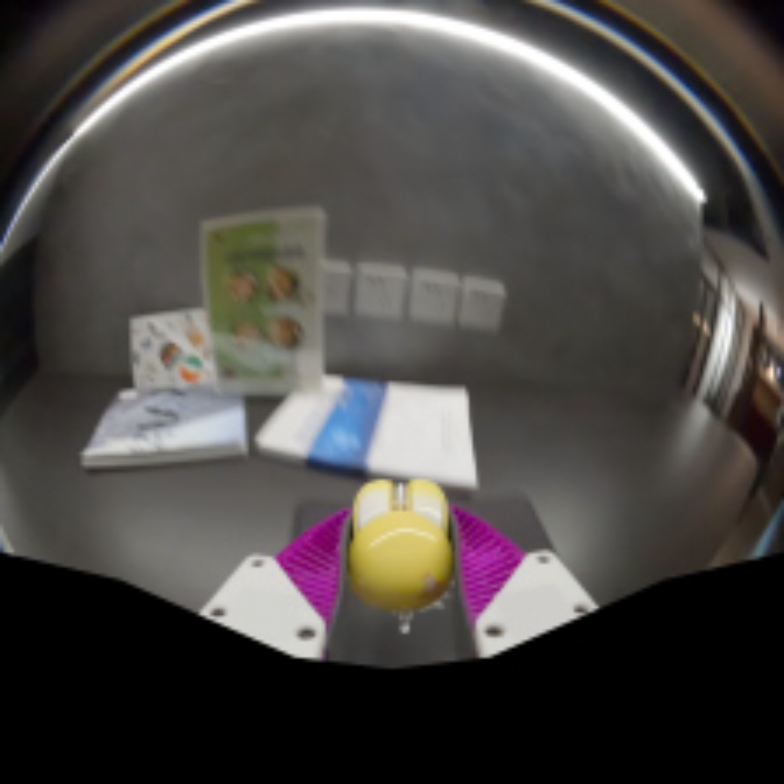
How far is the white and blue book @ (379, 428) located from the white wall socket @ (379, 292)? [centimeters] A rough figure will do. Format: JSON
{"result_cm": 25}
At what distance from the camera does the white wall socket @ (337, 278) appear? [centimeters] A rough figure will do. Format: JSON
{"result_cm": 52}
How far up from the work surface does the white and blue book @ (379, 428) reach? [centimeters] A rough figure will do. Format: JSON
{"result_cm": 3}
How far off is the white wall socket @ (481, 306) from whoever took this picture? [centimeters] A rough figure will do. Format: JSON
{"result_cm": 58}
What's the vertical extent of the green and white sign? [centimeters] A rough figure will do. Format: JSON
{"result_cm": 31}
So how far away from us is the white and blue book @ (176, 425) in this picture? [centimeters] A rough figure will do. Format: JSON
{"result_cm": 39}
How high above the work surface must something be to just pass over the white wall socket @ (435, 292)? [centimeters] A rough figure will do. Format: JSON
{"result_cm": 24}
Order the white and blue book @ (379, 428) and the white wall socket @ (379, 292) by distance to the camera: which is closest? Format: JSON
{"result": "white and blue book"}
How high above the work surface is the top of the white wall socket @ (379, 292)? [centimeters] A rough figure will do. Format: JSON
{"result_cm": 24}
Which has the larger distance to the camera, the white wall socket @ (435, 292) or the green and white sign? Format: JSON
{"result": "white wall socket"}
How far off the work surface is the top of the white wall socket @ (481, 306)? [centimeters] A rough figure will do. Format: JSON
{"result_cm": 24}
